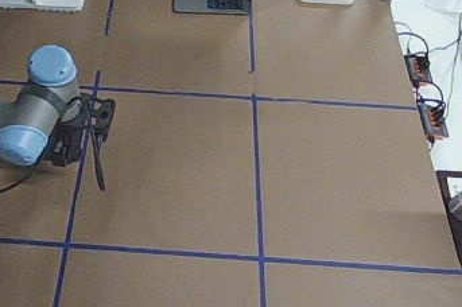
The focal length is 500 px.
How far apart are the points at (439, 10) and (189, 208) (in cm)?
109.0
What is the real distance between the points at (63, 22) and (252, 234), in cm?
76.8
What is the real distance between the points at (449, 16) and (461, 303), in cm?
94.5
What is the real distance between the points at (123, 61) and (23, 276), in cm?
58.5
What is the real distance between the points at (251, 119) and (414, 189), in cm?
38.6
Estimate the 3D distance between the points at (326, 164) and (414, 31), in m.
0.643
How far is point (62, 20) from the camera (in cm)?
139.1
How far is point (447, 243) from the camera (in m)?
1.031
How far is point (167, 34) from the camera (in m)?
1.360
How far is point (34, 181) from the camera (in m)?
1.107
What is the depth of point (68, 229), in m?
1.049
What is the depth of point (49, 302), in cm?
96.0
